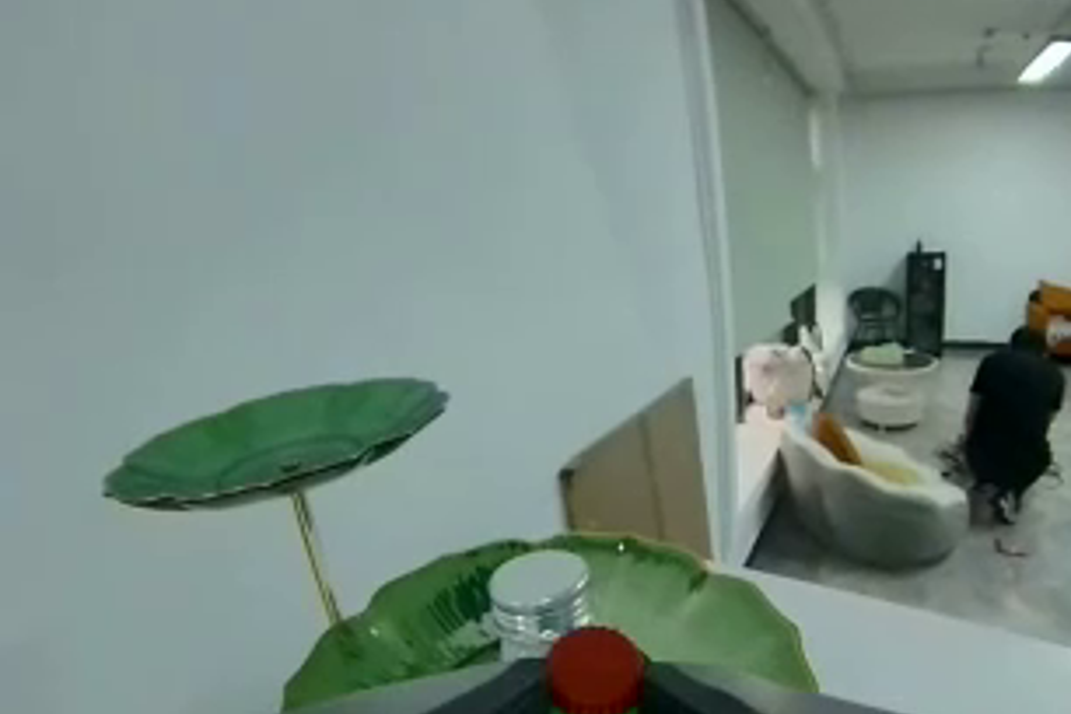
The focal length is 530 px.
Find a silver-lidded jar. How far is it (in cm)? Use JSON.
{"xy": [537, 596], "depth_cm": 15.6}
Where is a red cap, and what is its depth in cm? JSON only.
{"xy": [593, 670], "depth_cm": 10.3}
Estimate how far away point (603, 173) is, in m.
1.005
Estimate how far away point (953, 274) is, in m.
4.762
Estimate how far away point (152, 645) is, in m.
0.373
